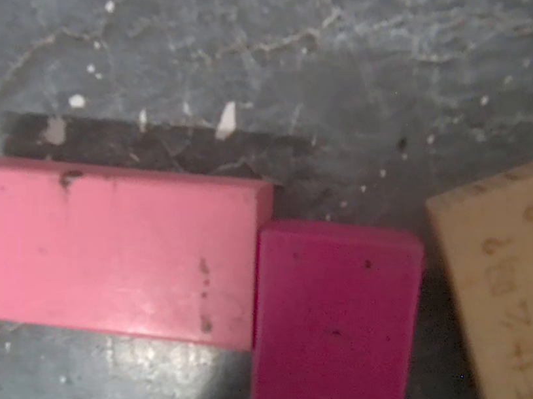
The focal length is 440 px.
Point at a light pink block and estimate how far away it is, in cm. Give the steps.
Location: (97, 248)
Opposite edges: (93, 330), (108, 167)
Span in pixels = √((108 − 93)² + (330 − 167)²) = 164 px
True span ≈ 2.9 cm
Distance = focal length × true span ÷ span in pixels = 440 × 2.9 ÷ 164 = 7.8 cm
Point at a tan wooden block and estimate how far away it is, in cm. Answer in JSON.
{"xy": [519, 229], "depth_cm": 7.2}
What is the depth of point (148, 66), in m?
0.087
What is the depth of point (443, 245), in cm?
7.5
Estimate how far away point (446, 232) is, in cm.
7.4
